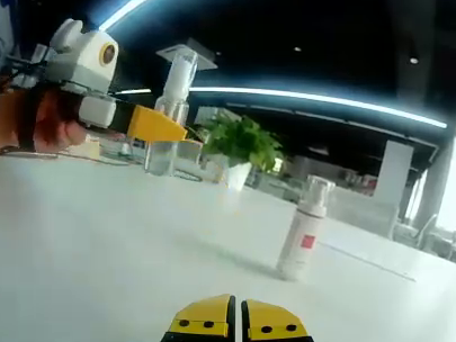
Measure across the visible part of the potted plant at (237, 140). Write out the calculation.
Real size ~ 26.2 cm
Edges: (220, 114), (254, 166)
Apparent size = sqrt((254 - 220)**2 + (166 - 114)**2) = 62 px
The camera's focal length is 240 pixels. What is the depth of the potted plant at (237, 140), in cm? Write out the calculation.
Distance from the camera = focal length * real size / apparent size = 240 * 26.2 / 62 = 101.4 cm
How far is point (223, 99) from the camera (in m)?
5.25
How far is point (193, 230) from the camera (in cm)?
35.2
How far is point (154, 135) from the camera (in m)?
0.19
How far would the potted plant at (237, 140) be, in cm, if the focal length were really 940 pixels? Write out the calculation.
Distance from the camera = focal length * real size / apparent size = 940 * 26.2 / 62 = 397.2 cm
